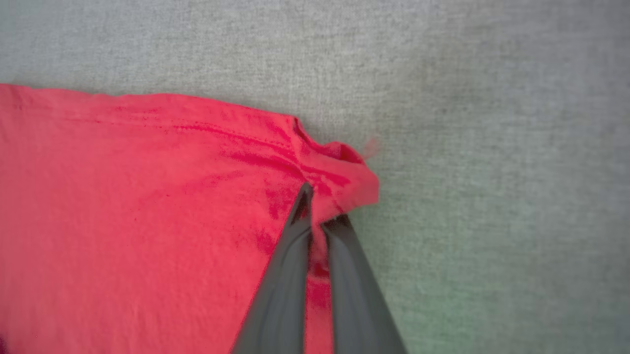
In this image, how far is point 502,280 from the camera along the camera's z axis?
9.8 centimetres

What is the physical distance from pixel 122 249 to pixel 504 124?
212 mm

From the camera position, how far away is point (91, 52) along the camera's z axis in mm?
153

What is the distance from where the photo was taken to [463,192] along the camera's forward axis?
0.101 m

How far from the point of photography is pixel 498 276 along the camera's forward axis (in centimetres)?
9.9

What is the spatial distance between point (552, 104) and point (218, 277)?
0.577ft

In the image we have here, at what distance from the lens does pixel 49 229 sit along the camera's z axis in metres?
0.155

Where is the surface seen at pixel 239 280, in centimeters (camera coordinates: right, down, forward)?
(-3.9, 5.8, 12.7)

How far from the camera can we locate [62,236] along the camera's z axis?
15.4 centimetres

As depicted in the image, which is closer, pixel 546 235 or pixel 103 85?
pixel 546 235

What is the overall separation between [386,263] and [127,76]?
0.183 metres

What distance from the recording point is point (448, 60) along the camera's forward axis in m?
0.103

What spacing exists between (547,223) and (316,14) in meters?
0.139

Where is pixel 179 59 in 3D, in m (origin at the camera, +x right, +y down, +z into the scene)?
(-0.077, -0.065, 0.136)

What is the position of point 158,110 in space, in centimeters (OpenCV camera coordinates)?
(-8.8, -3.5, 13.4)

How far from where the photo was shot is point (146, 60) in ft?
0.464

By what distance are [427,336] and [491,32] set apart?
137 millimetres

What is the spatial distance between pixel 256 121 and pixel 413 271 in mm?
102

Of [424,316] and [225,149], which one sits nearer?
[424,316]

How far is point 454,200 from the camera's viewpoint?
0.335 feet

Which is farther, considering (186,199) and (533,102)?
(186,199)
